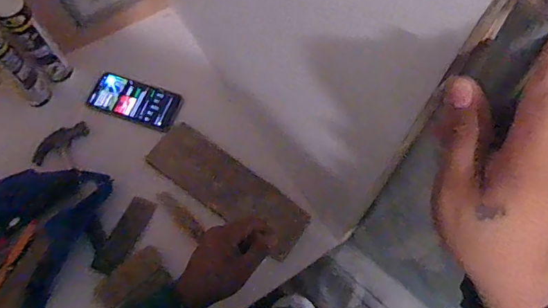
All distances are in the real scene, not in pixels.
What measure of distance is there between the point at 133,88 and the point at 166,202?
233 mm

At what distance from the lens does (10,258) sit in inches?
26.34

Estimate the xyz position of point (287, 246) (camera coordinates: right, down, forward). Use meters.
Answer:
(0.022, 0.154, 0.729)

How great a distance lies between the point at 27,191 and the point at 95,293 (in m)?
0.194

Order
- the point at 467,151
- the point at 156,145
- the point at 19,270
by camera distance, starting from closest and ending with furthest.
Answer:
the point at 467,151 → the point at 19,270 → the point at 156,145

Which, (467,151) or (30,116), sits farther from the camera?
(30,116)

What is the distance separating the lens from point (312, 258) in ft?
2.367

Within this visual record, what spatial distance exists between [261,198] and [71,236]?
0.309 metres

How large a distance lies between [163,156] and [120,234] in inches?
5.86

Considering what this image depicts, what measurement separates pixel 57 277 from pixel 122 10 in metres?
0.490

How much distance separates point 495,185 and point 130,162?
661 mm

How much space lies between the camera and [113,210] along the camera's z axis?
737mm

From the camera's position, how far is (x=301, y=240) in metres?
0.729

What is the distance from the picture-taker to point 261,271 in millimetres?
717

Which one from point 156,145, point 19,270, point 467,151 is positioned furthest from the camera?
point 156,145

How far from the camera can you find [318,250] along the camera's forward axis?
0.726m

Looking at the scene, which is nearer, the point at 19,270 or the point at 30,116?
the point at 19,270

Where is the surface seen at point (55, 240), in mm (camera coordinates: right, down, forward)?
(-340, 135, 701)

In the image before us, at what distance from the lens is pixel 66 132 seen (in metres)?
0.790

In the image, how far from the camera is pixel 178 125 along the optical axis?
2.629 ft

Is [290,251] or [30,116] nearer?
[290,251]

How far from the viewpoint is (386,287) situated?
2.313 ft

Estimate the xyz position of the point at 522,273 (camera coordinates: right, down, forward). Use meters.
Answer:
(0.131, 0.063, 0.228)
